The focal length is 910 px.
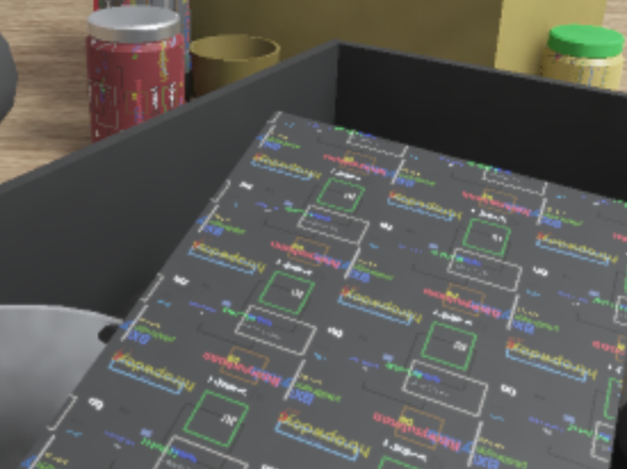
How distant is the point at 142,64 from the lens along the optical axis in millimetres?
730

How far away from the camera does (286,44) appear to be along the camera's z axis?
849 mm

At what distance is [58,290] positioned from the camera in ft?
1.613

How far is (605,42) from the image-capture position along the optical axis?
781 mm

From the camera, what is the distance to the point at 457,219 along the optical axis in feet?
1.193

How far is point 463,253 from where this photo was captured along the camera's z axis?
1.146ft

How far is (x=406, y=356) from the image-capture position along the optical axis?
311 millimetres

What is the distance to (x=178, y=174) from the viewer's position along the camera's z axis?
562 millimetres
